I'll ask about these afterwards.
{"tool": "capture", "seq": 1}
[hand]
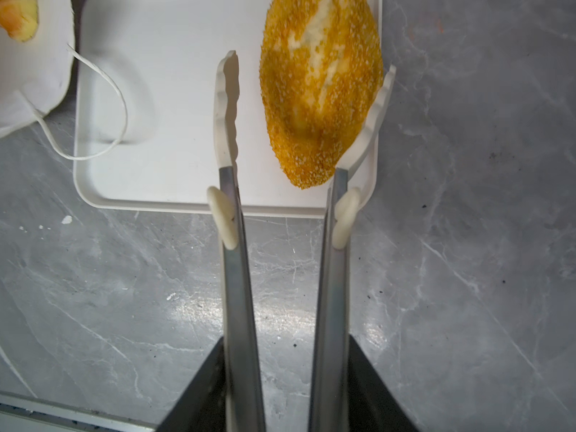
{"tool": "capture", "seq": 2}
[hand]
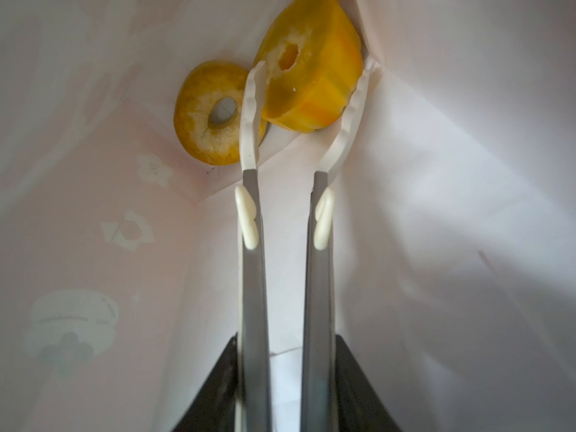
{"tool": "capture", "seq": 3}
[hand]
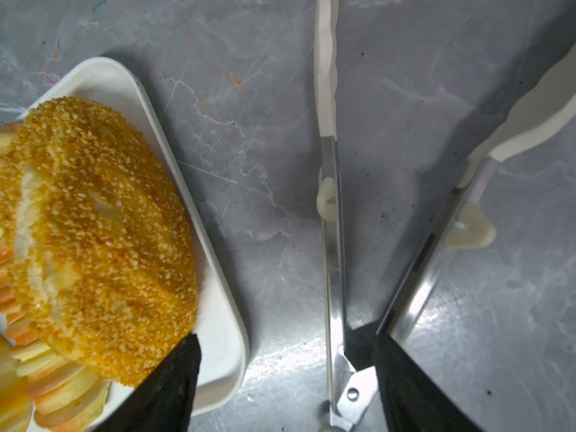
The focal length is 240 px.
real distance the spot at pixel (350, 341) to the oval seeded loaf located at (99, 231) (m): 0.141
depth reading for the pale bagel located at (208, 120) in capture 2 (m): 0.214
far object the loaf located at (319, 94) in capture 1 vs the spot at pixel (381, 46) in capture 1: spot at pixel (381, 46) in capture 1
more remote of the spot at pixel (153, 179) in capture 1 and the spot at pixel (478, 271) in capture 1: spot at pixel (153, 179) in capture 1
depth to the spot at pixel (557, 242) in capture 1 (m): 0.203
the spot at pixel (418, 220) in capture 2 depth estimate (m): 0.110
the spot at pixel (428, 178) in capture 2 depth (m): 0.110
